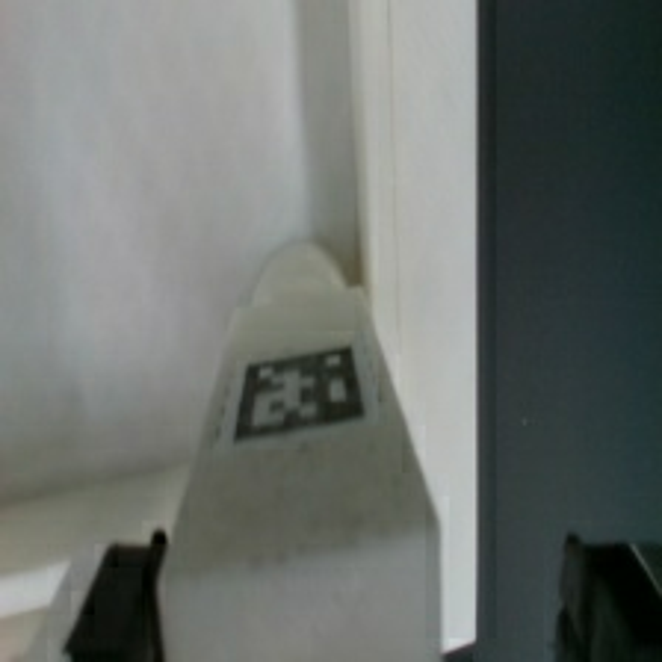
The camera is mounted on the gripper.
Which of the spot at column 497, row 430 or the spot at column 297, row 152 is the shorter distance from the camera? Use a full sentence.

Between the spot at column 497, row 430 and the spot at column 297, row 152, the lens is nearest to the spot at column 297, row 152.

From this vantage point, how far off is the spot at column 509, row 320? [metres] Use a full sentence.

The distance from the camera to the spot at column 509, row 320 comes out to 0.154 metres.

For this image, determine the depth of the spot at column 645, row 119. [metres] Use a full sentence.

The spot at column 645, row 119 lies at roughly 0.147 metres from the camera.

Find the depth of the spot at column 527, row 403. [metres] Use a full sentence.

From the lens, the spot at column 527, row 403 is about 0.160 metres away.

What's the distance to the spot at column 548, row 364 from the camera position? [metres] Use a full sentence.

In this image, the depth of the spot at column 548, row 364 is roughly 0.159 metres.

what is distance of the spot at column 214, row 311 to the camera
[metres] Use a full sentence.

In camera coordinates, the spot at column 214, row 311 has a depth of 0.143 metres.

